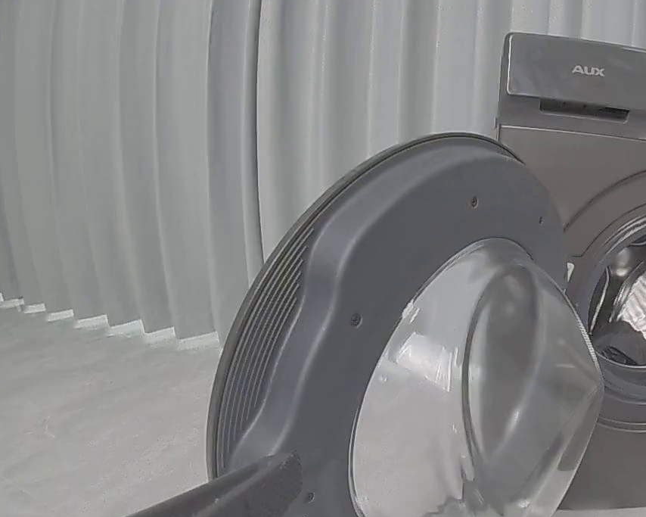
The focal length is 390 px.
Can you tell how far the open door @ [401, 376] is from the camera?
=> 25.2 cm
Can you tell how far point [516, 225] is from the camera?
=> 32.3 cm
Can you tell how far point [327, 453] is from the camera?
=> 24.0 cm
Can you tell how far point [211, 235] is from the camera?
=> 126.5 cm
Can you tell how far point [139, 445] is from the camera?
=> 98.2 cm
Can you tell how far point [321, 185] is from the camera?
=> 111.3 cm
